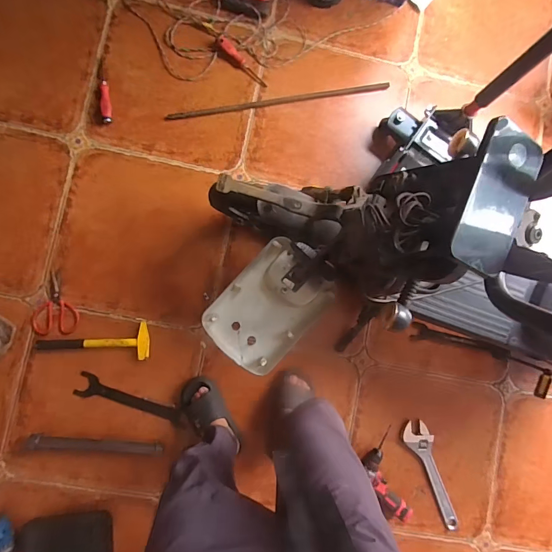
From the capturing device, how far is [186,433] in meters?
1.103

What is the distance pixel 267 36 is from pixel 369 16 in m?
0.333

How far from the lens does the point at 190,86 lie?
1127mm

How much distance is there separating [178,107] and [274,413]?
37.73 inches

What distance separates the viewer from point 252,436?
1.133 metres

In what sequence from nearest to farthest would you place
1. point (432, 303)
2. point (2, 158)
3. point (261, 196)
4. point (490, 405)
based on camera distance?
point (261, 196), point (432, 303), point (2, 158), point (490, 405)

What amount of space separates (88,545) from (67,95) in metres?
1.277

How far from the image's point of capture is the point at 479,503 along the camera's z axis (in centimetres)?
117.0

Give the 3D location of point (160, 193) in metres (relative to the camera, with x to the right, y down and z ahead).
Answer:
(-0.352, -0.251, 1.148)

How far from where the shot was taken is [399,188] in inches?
23.26

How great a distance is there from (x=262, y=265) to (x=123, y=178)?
0.609 m

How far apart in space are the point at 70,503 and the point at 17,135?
41.08 inches

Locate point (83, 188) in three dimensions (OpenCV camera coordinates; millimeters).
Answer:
(-561, -253, 1094)

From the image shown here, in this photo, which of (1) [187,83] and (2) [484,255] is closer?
(2) [484,255]

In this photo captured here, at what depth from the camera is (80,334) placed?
109.0 centimetres

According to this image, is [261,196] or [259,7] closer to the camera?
[261,196]

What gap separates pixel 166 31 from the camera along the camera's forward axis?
3.634 feet

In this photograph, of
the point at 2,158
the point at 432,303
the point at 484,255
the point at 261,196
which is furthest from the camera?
the point at 2,158

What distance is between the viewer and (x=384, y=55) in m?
1.183

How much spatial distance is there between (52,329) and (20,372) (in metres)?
0.142

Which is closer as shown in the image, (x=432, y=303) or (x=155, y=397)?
(x=432, y=303)

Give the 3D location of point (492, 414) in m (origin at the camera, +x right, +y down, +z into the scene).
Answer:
(0.689, 0.440, 1.193)

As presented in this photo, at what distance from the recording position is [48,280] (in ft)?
3.544
